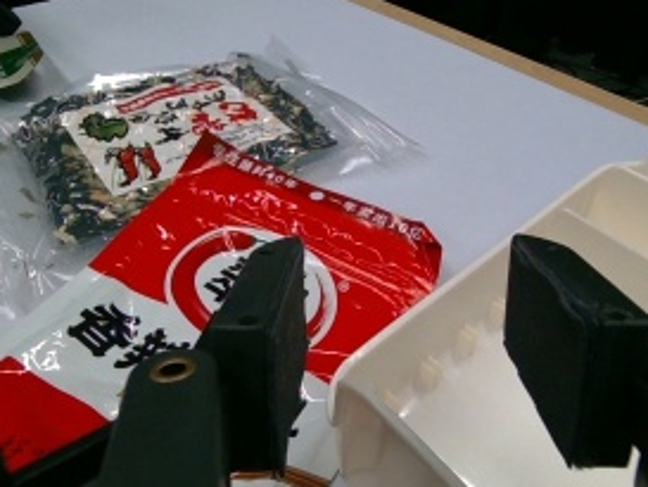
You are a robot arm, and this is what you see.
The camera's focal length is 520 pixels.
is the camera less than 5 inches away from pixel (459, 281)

No

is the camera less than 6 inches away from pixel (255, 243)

No

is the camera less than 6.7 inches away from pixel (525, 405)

No

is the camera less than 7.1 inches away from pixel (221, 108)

No

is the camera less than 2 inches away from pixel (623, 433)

No

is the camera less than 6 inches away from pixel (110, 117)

No

